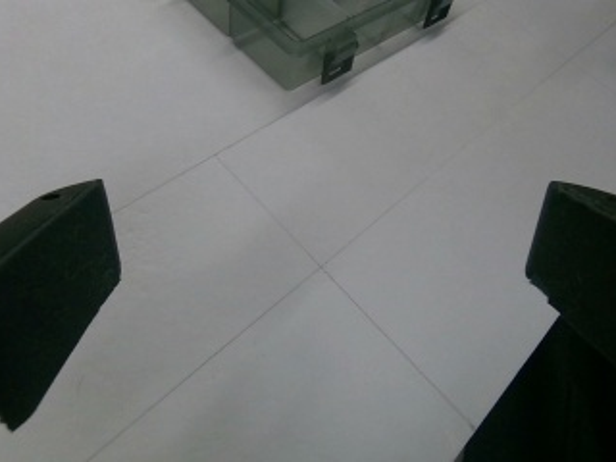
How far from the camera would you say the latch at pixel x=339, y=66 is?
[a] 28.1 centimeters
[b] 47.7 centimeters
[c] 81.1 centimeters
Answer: [a]
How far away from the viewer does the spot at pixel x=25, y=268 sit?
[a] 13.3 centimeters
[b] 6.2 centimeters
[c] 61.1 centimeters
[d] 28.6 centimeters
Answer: [b]
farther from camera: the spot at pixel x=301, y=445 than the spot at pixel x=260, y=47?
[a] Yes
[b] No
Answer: [b]
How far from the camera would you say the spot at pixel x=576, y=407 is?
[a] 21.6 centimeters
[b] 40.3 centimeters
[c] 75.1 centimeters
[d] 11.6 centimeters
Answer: [a]
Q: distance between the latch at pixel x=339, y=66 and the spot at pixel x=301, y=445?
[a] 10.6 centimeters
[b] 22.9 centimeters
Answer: [b]
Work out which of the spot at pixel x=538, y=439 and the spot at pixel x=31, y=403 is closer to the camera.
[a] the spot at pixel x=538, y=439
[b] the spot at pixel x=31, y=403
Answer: [b]
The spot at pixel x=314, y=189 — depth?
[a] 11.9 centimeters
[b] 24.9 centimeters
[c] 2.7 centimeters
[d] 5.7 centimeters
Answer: [b]
